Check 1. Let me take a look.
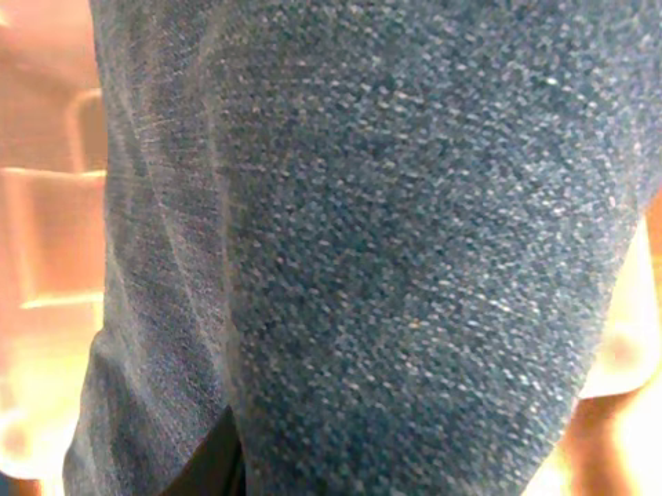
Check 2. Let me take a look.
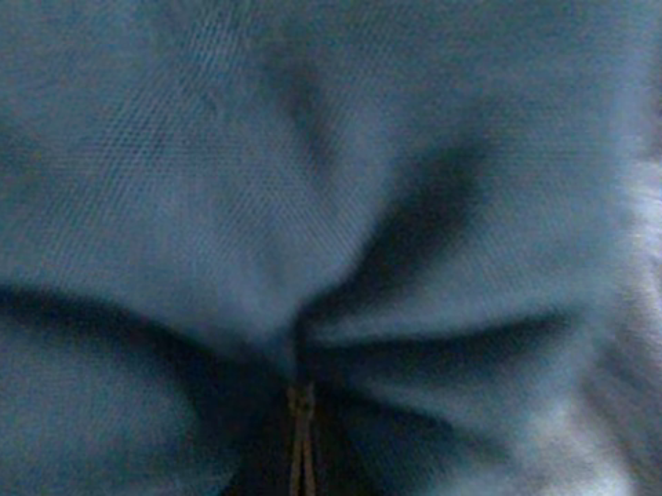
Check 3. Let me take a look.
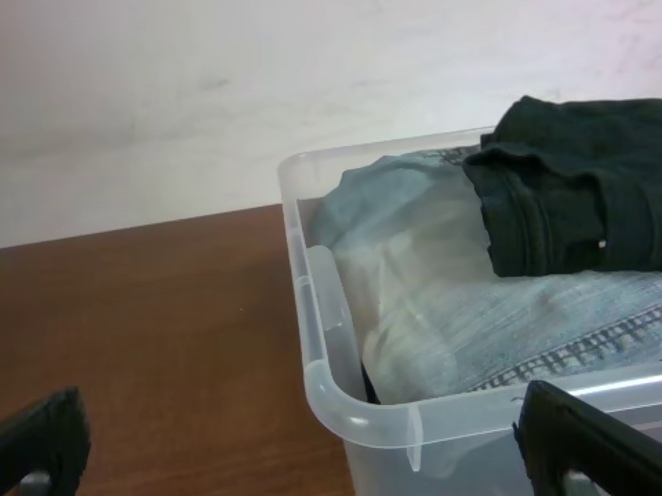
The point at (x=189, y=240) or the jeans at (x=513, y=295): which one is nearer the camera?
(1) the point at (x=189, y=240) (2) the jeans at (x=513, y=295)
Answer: 2
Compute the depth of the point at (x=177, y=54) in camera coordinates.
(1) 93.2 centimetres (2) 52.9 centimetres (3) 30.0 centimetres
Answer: 2
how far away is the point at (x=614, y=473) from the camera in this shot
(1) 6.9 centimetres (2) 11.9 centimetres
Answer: 1
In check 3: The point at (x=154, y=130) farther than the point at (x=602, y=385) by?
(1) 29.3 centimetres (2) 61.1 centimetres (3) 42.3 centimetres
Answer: 3
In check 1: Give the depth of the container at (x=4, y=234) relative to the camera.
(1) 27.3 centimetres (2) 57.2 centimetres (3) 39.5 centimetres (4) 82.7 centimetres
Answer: 1
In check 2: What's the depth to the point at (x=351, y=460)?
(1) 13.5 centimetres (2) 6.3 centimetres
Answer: 2
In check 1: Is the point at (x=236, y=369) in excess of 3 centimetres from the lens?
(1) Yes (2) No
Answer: 1
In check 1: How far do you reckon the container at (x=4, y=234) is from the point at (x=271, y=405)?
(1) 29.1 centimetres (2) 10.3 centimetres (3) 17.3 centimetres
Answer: 1
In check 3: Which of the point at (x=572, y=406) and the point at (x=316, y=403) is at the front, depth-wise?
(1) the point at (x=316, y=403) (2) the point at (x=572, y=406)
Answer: 2
